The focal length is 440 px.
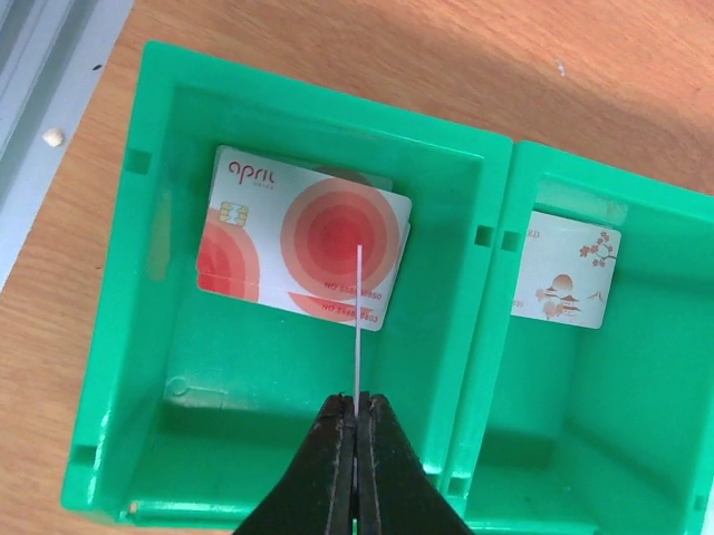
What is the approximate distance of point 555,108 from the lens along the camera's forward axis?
0.237 metres

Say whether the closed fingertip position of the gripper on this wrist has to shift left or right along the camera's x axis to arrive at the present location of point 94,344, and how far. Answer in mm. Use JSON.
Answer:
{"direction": "left", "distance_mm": 77}

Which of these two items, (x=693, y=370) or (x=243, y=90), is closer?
(x=243, y=90)

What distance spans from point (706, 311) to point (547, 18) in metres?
0.166

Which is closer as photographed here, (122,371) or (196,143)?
(122,371)

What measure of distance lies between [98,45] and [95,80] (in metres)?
0.017

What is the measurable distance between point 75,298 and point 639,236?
0.274m

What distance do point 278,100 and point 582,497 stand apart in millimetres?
243

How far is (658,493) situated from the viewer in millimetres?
190

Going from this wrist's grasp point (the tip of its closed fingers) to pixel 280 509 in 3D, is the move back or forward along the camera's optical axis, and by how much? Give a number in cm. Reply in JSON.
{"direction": "back", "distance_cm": 4.2}

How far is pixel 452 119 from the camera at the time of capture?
225 mm

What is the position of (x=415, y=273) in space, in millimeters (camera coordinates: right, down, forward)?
(27, 4, 190)

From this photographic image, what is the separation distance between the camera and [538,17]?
0.230 m

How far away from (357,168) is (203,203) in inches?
2.78

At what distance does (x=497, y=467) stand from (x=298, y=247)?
170 mm

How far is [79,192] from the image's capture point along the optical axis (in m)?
0.193

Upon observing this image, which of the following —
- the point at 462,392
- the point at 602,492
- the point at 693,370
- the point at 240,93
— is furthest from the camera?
the point at 602,492

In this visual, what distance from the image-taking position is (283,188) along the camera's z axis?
18.5 centimetres

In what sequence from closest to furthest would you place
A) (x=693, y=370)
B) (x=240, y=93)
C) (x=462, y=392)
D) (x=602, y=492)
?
(x=240, y=93) < (x=462, y=392) < (x=693, y=370) < (x=602, y=492)

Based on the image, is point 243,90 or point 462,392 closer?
point 243,90

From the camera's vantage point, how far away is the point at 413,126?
0.462 ft

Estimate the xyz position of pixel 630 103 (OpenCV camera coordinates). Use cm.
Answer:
(15.8, -9.2, 24.7)

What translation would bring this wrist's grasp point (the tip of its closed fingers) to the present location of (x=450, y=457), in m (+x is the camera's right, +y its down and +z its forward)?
(0.033, 0.034, 0.058)

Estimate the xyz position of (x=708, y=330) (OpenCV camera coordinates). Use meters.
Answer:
(0.151, 0.028, 0.184)

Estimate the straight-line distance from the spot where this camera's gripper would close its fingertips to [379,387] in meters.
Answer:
0.113

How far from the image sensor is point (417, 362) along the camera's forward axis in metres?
0.168

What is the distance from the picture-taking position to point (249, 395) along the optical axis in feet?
0.703
